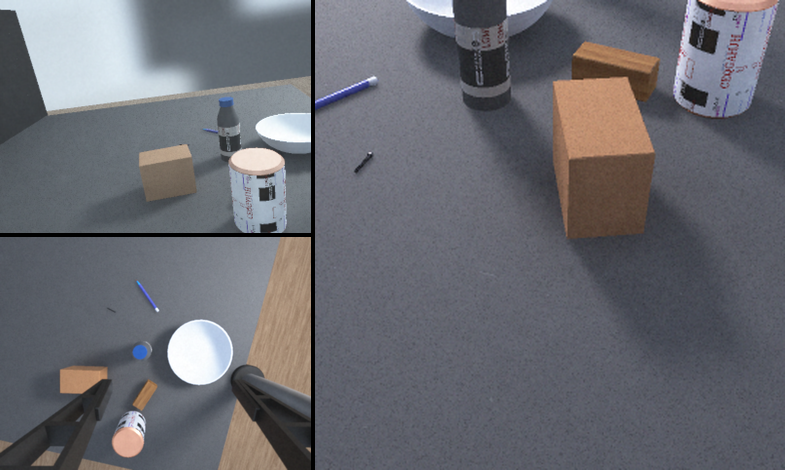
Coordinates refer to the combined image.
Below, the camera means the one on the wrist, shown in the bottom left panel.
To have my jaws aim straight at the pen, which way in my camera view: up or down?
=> Up
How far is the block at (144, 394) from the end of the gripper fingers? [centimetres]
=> 40.4 cm
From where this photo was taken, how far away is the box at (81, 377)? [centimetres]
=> 46.0 cm
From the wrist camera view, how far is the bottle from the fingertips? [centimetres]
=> 28.1 cm
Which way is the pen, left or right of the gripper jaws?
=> Left
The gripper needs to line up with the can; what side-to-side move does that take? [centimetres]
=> 7.2 cm to the left
